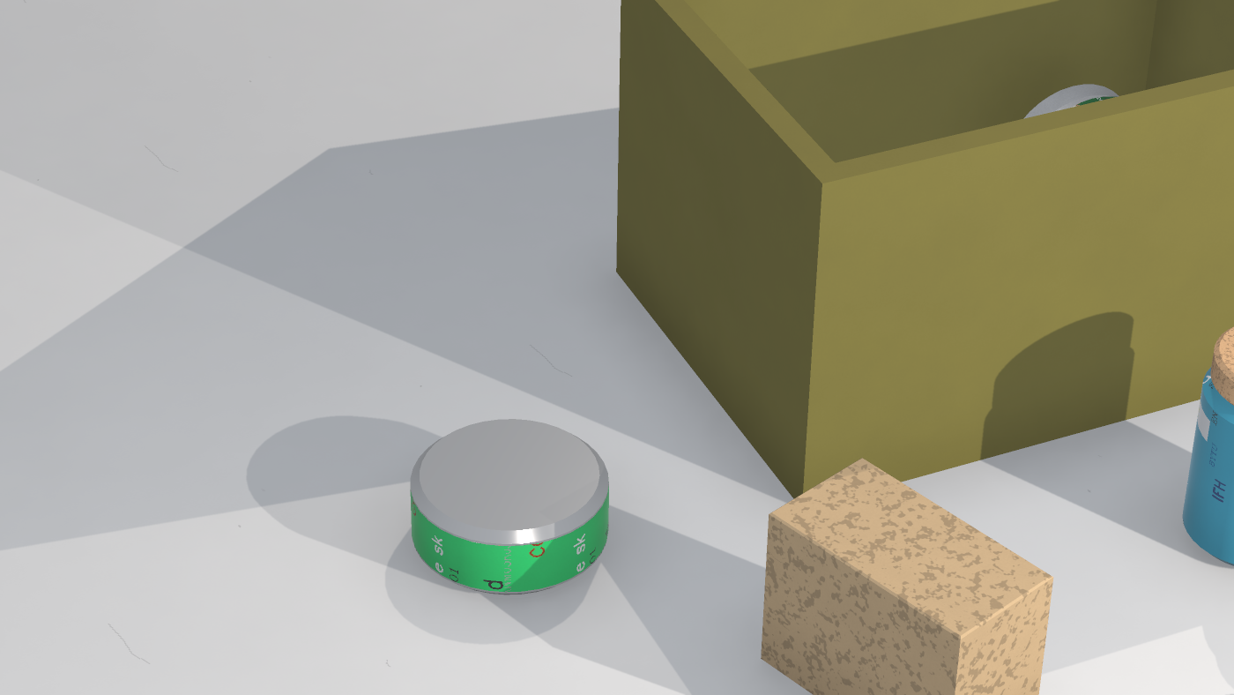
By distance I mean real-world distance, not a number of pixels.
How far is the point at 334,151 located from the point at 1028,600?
1.759 ft

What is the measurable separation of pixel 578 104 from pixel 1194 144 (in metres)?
0.403

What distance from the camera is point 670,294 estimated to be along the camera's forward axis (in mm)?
1450

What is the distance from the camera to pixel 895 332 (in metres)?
1.327

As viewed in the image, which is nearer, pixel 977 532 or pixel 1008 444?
pixel 977 532

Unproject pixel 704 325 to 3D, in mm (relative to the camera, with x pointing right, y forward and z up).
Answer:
(40, 1419, 10)

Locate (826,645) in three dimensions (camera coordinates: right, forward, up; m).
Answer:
(0.084, 1.243, -0.119)

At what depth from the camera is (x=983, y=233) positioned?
1316 mm

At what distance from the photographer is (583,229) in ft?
5.052

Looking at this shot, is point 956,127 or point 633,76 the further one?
point 956,127

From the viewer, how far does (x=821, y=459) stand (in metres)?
1.350

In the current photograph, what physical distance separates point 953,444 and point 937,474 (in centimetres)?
1.6

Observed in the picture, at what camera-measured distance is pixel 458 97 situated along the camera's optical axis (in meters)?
1.640

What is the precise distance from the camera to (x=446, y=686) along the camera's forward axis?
4.154ft

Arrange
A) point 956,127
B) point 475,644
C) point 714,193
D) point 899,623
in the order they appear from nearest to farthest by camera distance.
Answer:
point 899,623 → point 475,644 → point 714,193 → point 956,127

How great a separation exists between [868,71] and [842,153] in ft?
0.147

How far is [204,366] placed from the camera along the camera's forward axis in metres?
1.443
